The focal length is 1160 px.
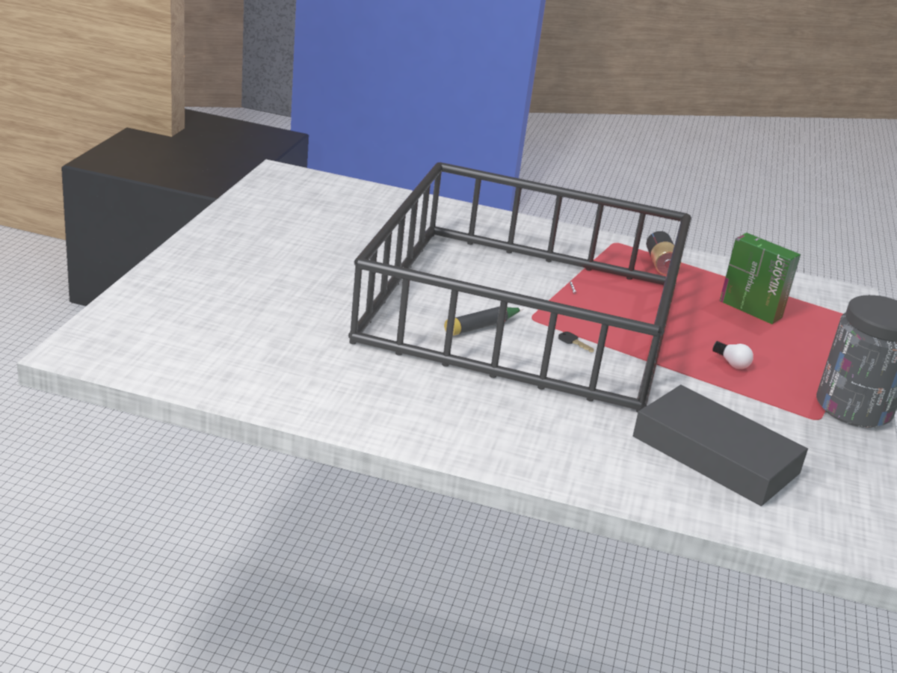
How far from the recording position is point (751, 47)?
406.8 centimetres

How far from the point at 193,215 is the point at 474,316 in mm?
1217

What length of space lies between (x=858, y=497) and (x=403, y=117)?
2.17 metres

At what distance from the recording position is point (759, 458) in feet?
3.49

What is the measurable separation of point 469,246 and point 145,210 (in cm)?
110.9

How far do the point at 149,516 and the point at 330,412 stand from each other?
0.95 meters

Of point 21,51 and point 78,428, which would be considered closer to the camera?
point 78,428

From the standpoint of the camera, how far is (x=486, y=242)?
1.45 m

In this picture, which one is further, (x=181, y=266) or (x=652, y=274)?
(x=652, y=274)

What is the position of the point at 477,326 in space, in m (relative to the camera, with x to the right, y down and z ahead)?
(0.031, -0.011, 1.263)

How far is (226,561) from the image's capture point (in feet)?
6.12

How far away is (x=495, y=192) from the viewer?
3.09 meters

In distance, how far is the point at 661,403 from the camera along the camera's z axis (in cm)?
112.9

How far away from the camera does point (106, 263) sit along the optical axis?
2.44 m

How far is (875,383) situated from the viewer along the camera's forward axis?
45.41 inches

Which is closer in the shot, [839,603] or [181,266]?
[181,266]

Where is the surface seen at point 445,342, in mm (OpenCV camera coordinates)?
(-3, 6, 1186)
